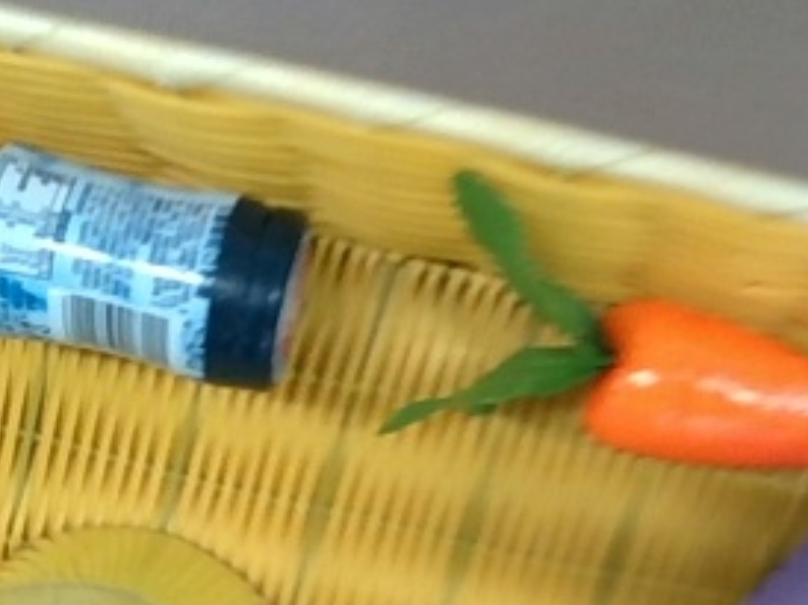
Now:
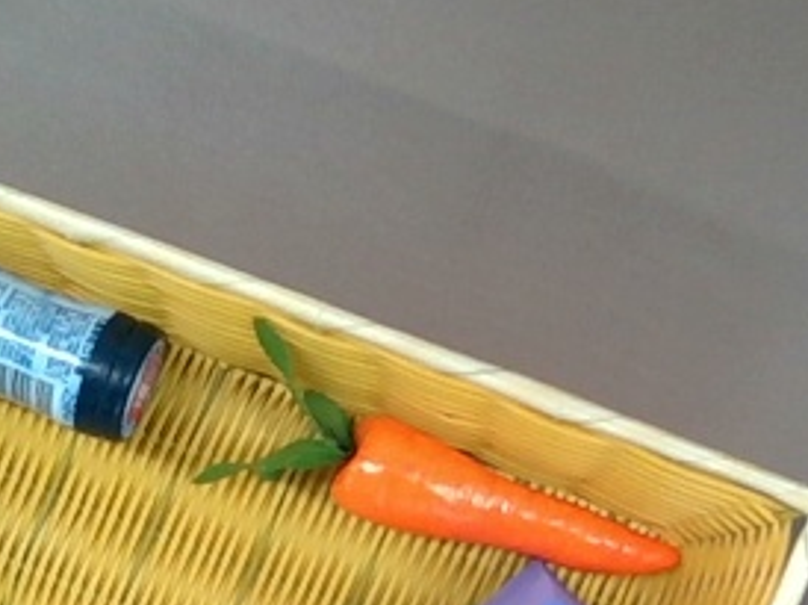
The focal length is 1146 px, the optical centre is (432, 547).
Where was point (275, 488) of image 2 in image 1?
[488, 425]
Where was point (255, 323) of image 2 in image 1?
[457, 181]
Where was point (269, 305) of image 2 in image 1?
[485, 146]
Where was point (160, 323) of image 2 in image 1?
[303, 206]
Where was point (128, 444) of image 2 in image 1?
[274, 390]
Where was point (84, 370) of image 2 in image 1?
[209, 290]
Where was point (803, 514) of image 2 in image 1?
out of view
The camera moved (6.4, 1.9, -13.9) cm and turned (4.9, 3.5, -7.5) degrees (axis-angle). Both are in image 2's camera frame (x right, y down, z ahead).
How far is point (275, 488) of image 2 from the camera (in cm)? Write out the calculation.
Match in image 1: (488, 425)
Lens distortion: small
Corrected for the turn = (488, 425) rotated by (-4.9, -3.5, 7.5) degrees = (427, 527)
Parallax in x = 427 - 275 = 152 px
Pixels from centre = 427 - 432 = -5 px
Depth = (focal length × move right - pixels from centre × move ahead) / parallax = (1146 × 6.4 - (-5) × (-13.9)) / 152 = (7334.4 - 69.5) / 152 = 7264.9 / 152 = 47.8 cm
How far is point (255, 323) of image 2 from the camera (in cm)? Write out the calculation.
Match in image 1: (457, 181)
Lens distortion: small
Corrected for the turn = (457, 181) rotated by (-4.9, -3.5, 7.5) degrees = (428, 288)
Parallax in x = 428 - 255 = 173 px
Pixels from centre = 428 - 432 = -4 px
Depth = (focal length × move right - pixels from centre × move ahead) / parallax = (1146 × 6.4 - (-4) × (-13.9)) / 173 = (7334.4 - 55.6) / 173 = 7278.8 / 173 = 42.1 cm
